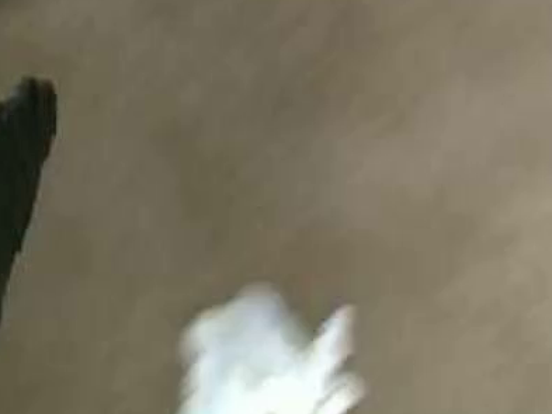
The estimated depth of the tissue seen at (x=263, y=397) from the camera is 42.6 cm.
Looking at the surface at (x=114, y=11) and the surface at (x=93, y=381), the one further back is the surface at (x=114, y=11).
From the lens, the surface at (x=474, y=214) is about 46.9 cm away.
